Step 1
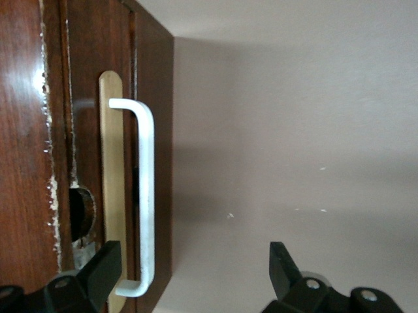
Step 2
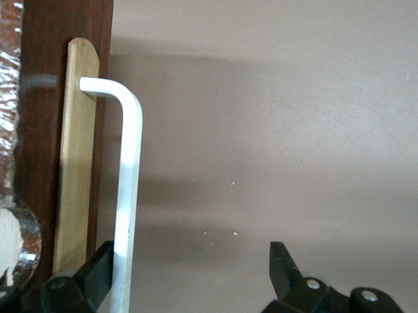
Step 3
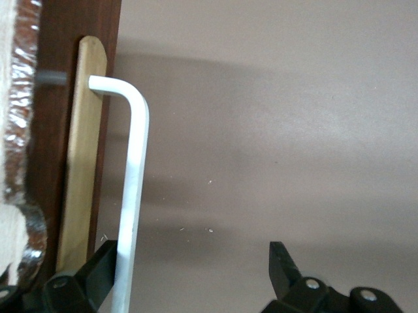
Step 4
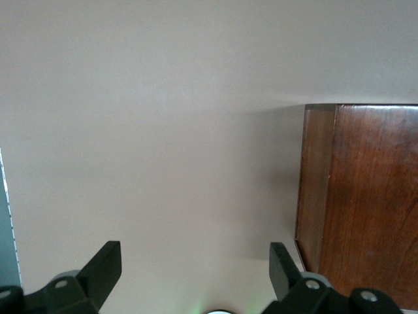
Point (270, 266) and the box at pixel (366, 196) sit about 12 inches from each other.
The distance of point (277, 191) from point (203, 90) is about 12 inches.
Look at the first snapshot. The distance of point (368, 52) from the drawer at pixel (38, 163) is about 13 inches.
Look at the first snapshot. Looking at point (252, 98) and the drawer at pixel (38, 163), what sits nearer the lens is the drawer at pixel (38, 163).
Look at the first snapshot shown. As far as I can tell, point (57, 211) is 6 inches from the camera.
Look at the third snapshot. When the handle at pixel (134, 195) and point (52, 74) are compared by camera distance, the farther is the handle at pixel (134, 195).
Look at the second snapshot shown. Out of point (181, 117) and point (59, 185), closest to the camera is point (59, 185).
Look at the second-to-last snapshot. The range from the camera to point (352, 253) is 11 inches.
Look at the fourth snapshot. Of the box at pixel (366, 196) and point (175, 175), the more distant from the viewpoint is point (175, 175).
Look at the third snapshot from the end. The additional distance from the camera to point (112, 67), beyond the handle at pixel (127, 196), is 6 inches.
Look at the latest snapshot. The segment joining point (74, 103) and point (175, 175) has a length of 13 inches.
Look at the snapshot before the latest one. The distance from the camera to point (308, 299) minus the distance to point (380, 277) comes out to -7 inches.
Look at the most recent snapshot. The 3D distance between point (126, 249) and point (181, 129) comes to 15 inches.
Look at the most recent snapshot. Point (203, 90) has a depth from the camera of 24 inches.
